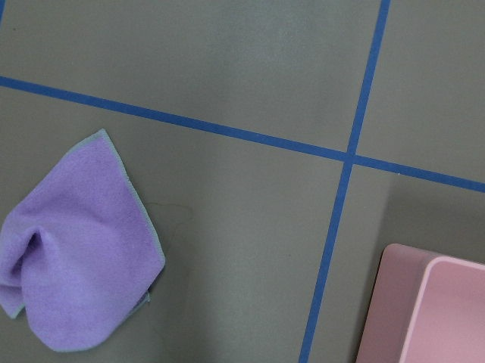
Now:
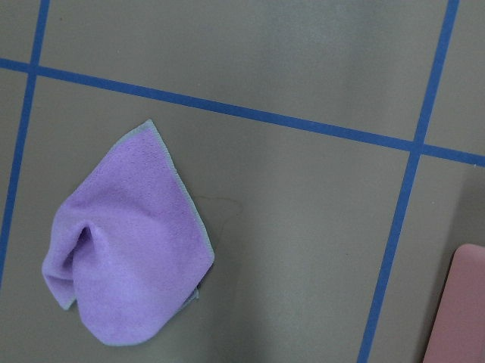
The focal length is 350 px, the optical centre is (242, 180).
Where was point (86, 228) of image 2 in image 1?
[36, 234]
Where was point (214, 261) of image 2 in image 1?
[165, 264]
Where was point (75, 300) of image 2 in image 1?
[23, 307]
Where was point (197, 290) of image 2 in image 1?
[148, 293]
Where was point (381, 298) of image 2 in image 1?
[320, 295]
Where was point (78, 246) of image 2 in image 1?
[27, 253]
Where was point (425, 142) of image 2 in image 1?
[356, 153]
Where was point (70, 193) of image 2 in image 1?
[20, 201]
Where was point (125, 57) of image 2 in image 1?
[79, 68]
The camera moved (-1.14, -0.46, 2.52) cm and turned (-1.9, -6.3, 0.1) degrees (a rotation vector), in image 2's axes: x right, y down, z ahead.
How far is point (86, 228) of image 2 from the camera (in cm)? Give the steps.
Same point in image 1: (36, 234)
Lens distortion: small
With the camera's turn undone = (36, 234) rotated by (1.9, 6.3, -0.1) degrees = (86, 220)
Disparity in y = 220 − 228 = -8 px, too small to triangulate
Depth ≈ 32.8 cm
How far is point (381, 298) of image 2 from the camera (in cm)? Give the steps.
Same point in image 1: (320, 295)
Lens distortion: small
With the camera's turn undone = (320, 295) rotated by (1.9, 6.3, -0.1) degrees = (361, 285)
Disparity in x = 361 − 381 = -20 px
Pixels from centre = 361 − 242 = 119 px
Depth = (focal length × move right − pixels from centre × move ahead) ÷ disparity = (350 × (-1.14) − 119 × 2.52) ÷ (-20) = (-399 − 299.88) ÷ (-20) = -698.88 ÷ (-20) = 34.9 cm
